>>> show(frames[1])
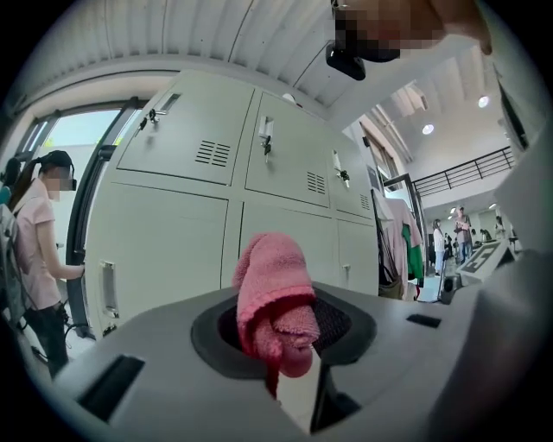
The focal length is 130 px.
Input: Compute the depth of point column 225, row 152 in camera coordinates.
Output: 262 mm
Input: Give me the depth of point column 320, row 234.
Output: 342 mm
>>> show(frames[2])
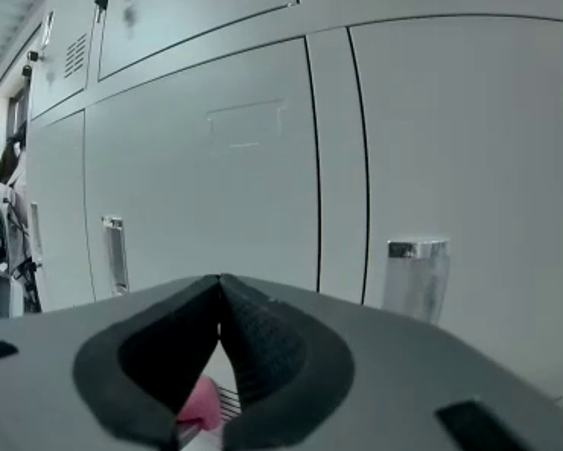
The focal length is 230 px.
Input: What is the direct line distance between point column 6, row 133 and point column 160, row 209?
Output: 3872 mm
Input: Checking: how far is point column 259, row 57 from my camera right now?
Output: 143 mm
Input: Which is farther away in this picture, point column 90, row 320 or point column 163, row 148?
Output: Point column 163, row 148
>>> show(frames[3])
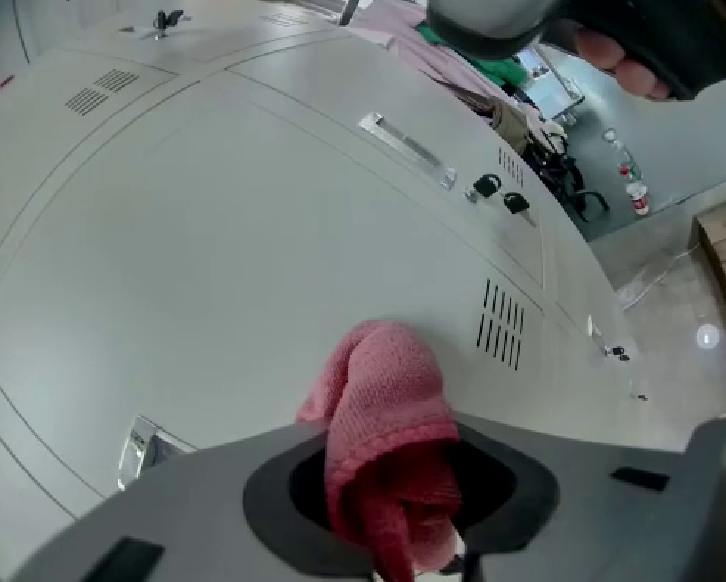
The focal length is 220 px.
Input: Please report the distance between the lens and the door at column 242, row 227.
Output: 115 mm
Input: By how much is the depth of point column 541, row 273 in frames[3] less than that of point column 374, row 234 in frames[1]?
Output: 268 mm
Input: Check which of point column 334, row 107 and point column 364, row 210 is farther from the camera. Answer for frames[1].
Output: Point column 334, row 107
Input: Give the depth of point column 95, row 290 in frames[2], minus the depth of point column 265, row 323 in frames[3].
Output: 153 mm
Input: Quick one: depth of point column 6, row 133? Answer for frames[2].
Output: 1512 mm
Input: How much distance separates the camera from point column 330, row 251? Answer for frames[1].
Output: 347 mm
